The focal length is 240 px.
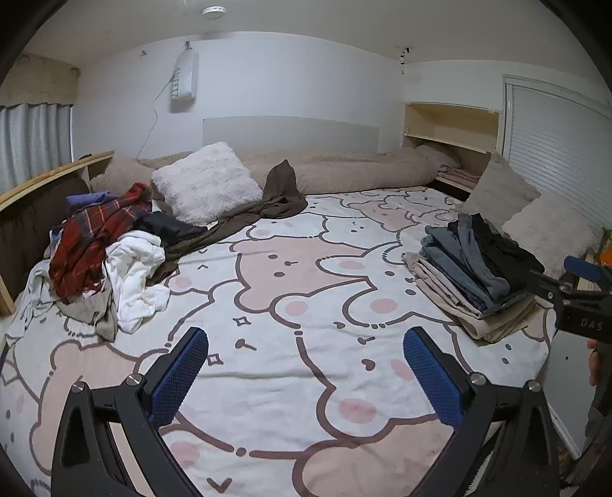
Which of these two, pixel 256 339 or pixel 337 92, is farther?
pixel 337 92

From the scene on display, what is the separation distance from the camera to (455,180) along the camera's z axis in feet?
3.979

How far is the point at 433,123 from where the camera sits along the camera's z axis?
1.473 metres

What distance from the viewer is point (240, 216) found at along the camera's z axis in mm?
824

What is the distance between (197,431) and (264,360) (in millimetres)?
156

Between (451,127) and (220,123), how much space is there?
1.670m

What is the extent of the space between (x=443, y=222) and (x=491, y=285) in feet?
2.170

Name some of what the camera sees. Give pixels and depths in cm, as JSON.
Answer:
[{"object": "bedsheet", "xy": [306, 291], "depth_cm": 49.6}]

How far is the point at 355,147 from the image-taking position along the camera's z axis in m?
1.447

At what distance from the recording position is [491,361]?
0.287 m

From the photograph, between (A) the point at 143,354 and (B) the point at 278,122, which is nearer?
(A) the point at 143,354

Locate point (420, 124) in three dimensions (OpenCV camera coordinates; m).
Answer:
(0.941, -1.078, 1.459)

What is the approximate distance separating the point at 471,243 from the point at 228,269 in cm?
57.4

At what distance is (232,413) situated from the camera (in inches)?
9.84

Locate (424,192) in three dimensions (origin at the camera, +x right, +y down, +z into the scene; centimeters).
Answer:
(73.3, -40.7, 122.6)

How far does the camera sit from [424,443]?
0.654ft

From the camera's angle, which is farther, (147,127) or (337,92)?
(337,92)

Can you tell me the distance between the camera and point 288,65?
3.375 feet
